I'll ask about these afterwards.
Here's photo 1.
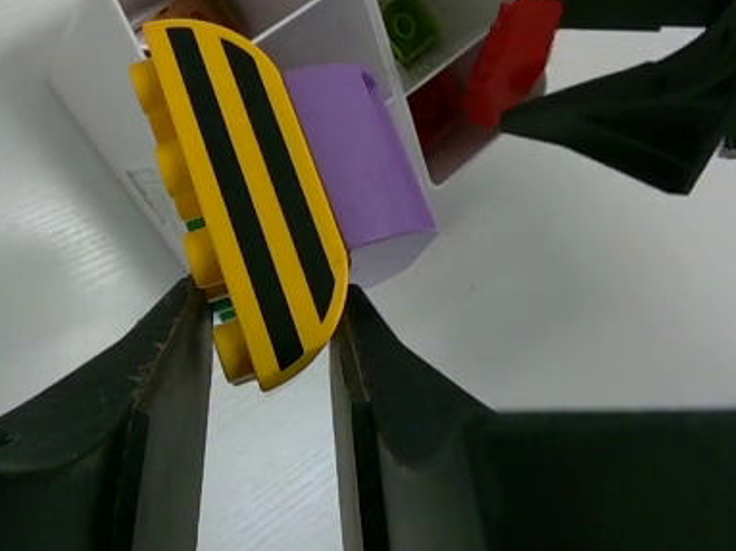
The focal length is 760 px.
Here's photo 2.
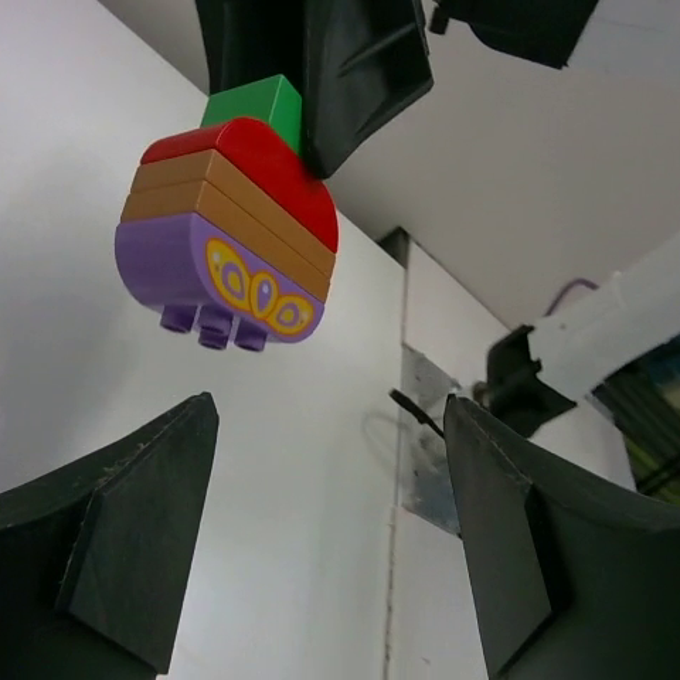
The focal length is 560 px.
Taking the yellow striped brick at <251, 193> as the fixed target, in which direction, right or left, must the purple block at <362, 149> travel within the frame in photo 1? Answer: left
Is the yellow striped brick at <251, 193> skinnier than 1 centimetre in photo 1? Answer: no
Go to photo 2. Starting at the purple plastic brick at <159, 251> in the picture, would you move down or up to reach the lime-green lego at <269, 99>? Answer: up
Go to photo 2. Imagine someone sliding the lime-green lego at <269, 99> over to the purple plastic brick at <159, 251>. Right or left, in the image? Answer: left
